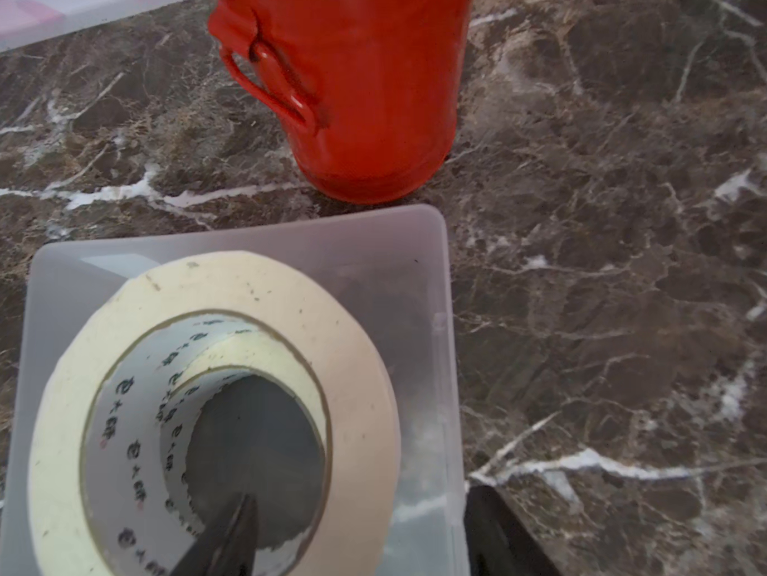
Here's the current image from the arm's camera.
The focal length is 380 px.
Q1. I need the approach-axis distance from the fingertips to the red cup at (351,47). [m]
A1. 0.067 meters.

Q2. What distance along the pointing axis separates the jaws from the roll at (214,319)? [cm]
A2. 4.7 centimeters.

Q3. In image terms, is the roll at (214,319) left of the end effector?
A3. Yep.

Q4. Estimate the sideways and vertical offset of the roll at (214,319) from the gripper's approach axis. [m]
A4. 0.047 meters left, then 0.027 meters up.

